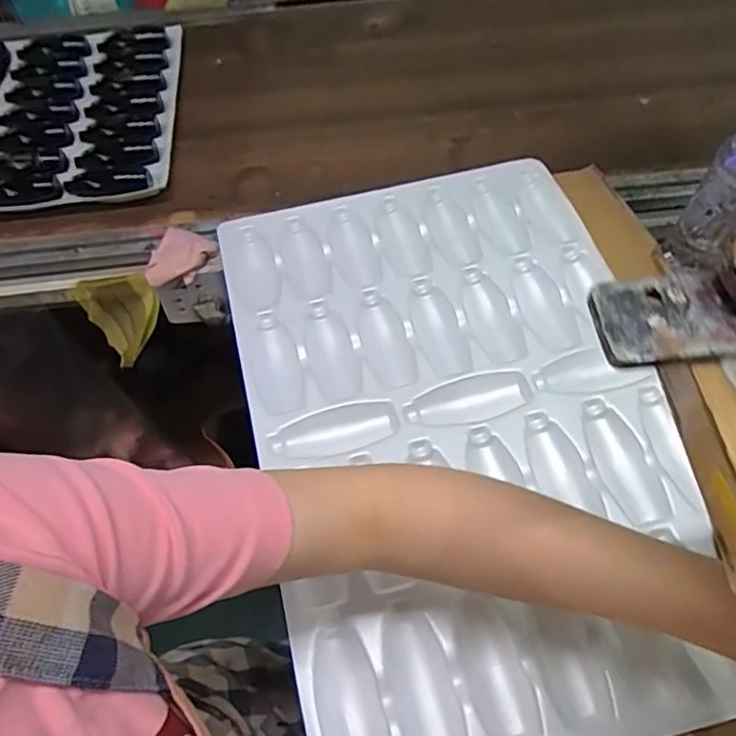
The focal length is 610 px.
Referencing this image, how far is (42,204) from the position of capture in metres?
0.76

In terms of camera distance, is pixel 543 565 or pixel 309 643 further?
pixel 309 643

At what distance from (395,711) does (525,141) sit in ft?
2.38

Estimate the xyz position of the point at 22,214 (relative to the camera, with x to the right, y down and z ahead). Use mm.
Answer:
(-432, -190, 768)

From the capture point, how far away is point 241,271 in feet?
2.01

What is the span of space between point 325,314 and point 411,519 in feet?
1.01

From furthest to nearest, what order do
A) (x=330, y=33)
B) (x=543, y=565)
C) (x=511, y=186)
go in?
(x=330, y=33), (x=511, y=186), (x=543, y=565)

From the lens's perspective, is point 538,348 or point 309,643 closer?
point 309,643

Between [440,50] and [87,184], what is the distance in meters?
0.52

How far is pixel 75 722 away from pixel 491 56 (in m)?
0.94

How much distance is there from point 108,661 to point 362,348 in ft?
1.22

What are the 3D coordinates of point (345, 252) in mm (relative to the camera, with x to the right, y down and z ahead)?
(-23, -115, 624)

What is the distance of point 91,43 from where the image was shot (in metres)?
0.92

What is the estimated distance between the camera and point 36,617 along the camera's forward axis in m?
0.20

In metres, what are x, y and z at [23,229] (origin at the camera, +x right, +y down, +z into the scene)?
(-0.432, -0.172, 0.768)

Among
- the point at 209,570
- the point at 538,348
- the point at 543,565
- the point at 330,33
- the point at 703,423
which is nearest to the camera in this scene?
the point at 703,423

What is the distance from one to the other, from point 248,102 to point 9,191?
345 mm

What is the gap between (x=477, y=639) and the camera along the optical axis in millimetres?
415

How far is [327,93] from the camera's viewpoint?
35.23 inches

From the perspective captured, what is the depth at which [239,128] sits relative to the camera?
0.86 metres

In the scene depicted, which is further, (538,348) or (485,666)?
(538,348)

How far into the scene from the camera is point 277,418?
1.699 ft

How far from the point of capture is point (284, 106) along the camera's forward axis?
2.933 feet
